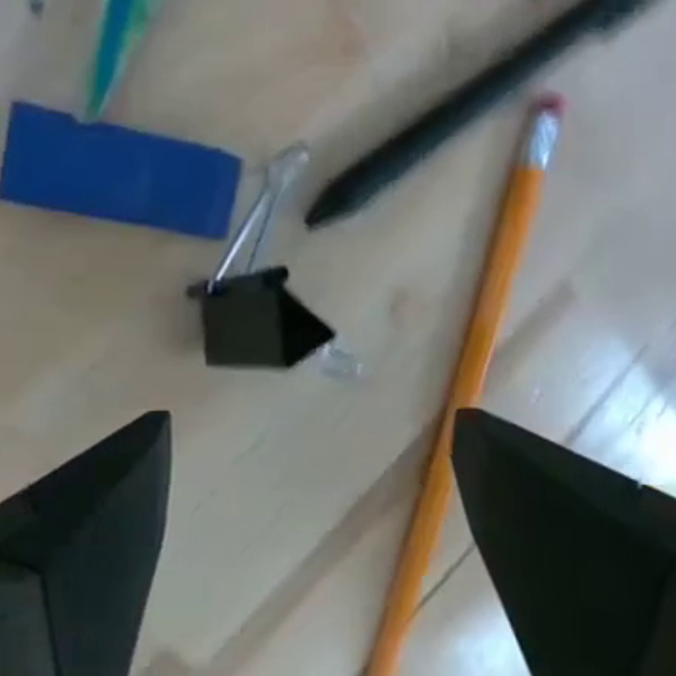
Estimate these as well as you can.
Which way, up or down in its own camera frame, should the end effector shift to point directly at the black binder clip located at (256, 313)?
Up

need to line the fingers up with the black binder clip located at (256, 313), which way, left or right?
Left

